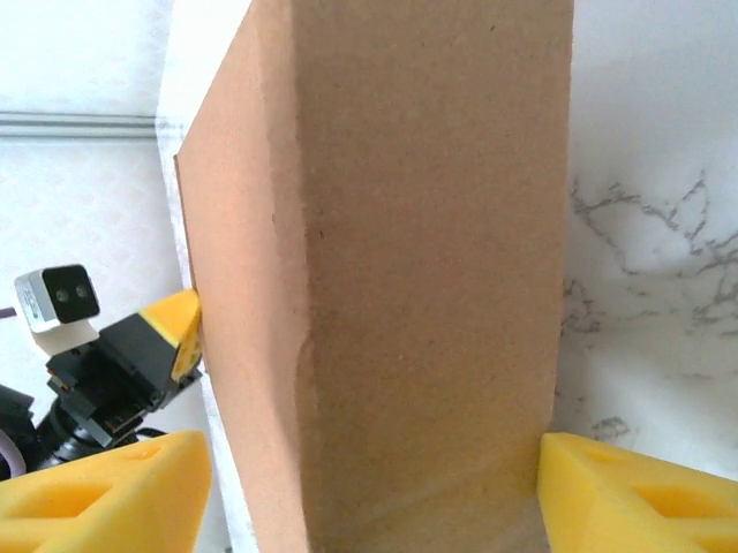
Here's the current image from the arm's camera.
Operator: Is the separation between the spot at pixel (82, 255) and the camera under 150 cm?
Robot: yes
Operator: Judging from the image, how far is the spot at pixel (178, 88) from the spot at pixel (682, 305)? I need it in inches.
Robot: approx 22.3 in
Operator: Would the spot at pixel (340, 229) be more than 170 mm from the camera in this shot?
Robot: no
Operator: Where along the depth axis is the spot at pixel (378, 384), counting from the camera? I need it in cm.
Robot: It's 7.6 cm away.
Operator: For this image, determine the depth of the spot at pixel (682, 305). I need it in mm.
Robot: Roughly 96 mm from the viewpoint.
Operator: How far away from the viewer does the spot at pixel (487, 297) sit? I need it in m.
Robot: Approximately 0.082 m.
